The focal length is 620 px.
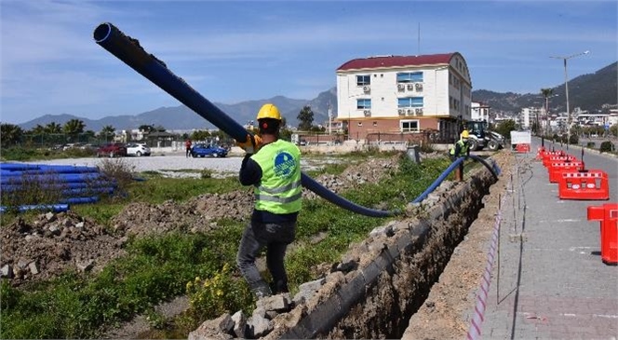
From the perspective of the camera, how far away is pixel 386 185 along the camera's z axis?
18.8 m

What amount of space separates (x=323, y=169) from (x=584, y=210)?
15.1 metres

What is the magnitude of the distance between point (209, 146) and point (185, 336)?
4447cm

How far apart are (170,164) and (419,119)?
95.9ft

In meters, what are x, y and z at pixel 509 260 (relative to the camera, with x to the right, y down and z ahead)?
(2.96, 1.33, 9.15)

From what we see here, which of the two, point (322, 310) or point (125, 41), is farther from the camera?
point (322, 310)

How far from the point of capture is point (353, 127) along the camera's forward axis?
204ft

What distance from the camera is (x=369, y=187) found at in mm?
18219

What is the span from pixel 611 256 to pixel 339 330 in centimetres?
540

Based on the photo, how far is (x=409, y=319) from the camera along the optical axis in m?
6.90

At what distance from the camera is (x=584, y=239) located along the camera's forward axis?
10.7 m

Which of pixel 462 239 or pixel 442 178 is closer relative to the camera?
pixel 462 239

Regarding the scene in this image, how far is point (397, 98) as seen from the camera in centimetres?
6019

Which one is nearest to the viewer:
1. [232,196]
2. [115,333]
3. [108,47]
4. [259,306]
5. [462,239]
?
[108,47]

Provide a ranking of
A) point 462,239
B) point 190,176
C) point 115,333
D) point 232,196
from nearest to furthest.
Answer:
point 115,333 → point 462,239 → point 232,196 → point 190,176

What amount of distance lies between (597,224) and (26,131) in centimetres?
7220

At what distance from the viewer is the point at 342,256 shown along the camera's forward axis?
7379mm

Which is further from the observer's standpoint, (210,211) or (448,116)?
(448,116)

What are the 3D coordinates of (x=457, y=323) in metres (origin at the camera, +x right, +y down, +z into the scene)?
(1.55, 1.61, 6.49)

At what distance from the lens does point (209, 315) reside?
5.79 m

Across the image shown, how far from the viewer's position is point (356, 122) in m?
61.7

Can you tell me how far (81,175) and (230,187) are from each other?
4392mm

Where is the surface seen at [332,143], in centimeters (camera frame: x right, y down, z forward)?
(199, -219, 5209)
